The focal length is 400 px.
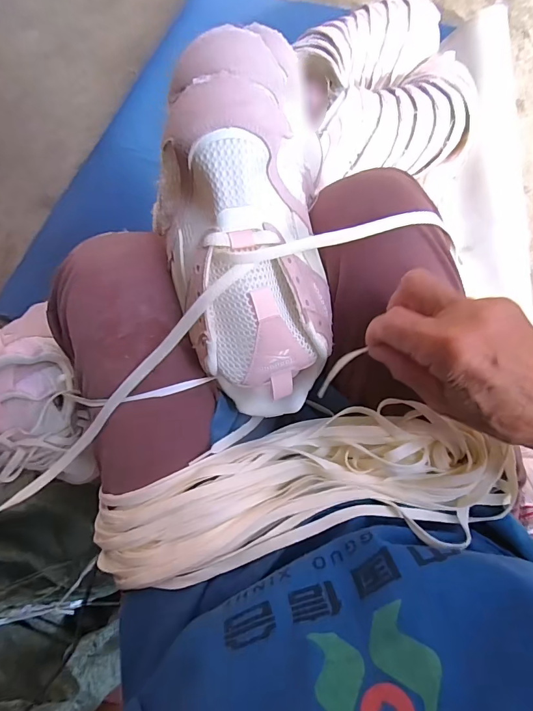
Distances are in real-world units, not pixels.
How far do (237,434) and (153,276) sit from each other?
0.454 feet

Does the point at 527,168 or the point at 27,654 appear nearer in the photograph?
the point at 27,654

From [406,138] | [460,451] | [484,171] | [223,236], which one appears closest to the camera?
[223,236]

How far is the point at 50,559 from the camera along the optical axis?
0.587 meters

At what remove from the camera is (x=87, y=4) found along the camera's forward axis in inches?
37.14

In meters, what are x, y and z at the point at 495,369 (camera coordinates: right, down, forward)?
(0.119, 0.008, 0.205)

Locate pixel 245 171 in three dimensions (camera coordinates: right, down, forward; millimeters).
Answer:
(-12, -106, 237)

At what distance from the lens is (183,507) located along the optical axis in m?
0.286

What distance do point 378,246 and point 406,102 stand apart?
0.518 metres

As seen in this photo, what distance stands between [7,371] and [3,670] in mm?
469

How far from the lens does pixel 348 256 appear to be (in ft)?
0.922

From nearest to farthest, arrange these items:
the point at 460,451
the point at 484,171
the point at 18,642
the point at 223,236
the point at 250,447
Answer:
the point at 223,236 → the point at 460,451 → the point at 250,447 → the point at 18,642 → the point at 484,171

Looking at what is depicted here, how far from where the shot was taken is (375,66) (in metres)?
0.724

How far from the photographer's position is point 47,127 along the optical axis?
82.2cm

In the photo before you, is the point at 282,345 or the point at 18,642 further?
the point at 18,642

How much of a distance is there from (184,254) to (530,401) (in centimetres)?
22.2

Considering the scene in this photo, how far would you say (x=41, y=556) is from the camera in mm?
582

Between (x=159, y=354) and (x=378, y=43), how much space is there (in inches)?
29.40

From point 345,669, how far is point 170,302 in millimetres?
250

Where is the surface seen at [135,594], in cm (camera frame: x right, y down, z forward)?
(-9.8, 17.9, 29.2)

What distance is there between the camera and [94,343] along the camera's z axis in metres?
0.289

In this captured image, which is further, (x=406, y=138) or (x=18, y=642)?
(x=406, y=138)

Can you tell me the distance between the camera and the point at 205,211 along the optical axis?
0.258 m
